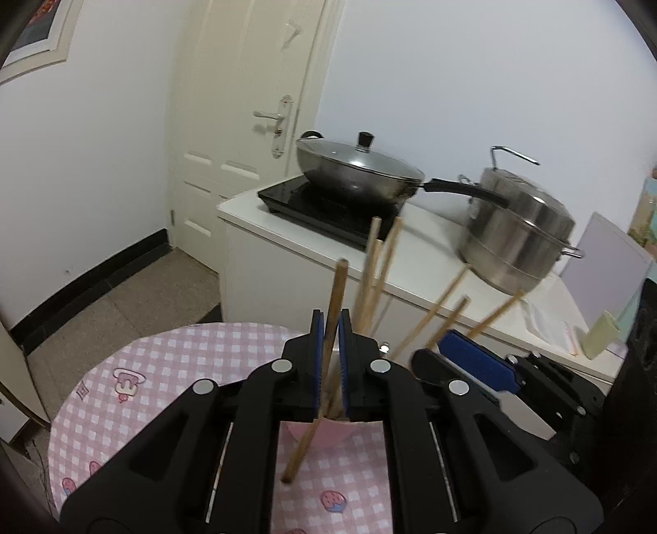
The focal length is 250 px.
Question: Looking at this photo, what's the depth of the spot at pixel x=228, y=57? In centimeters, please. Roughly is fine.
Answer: 79 centimeters

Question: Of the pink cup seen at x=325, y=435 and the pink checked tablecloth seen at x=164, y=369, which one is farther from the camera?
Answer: the pink checked tablecloth

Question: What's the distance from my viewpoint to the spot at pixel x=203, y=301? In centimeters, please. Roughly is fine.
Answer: 119 centimeters

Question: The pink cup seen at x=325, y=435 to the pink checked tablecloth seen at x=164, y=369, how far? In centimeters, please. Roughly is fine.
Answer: 22 centimeters

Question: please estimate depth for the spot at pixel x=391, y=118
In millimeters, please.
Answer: 707 millimeters

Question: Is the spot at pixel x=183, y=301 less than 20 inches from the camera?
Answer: no

